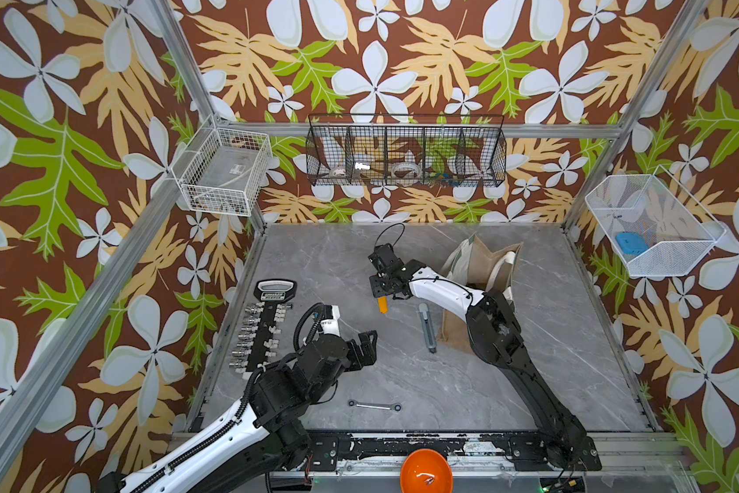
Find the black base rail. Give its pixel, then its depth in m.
(354, 450), 0.761 m
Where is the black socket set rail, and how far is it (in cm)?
(256, 336), 93.0 cm
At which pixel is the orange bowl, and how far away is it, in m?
(426, 476), 0.720 m
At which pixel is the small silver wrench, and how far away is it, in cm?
(395, 407), 82.1 cm
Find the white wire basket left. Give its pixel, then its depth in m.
(221, 170), 0.861 m
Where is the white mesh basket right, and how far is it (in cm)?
(656, 229), 83.1 cm
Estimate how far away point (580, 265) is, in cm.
117.2
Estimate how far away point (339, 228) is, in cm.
122.6
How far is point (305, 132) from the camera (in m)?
0.915
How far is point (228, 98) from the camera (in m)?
0.891
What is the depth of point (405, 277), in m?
0.763
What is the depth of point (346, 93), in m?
0.879
